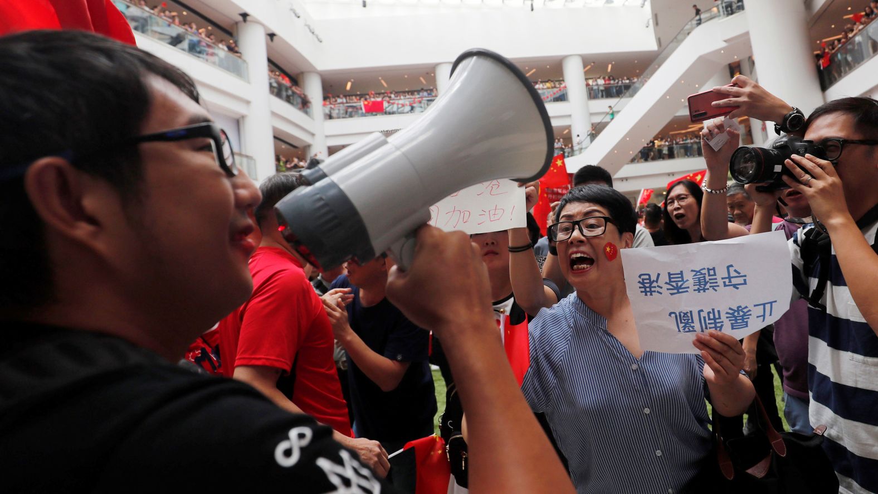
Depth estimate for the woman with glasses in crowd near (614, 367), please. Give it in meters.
1.403 m
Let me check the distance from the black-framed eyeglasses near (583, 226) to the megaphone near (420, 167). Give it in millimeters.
871 mm
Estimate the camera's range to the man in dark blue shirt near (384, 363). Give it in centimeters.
174.3 cm
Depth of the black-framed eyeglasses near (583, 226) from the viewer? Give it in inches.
64.2 in
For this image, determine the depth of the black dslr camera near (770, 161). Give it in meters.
1.380 m
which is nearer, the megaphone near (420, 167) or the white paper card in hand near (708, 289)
The megaphone
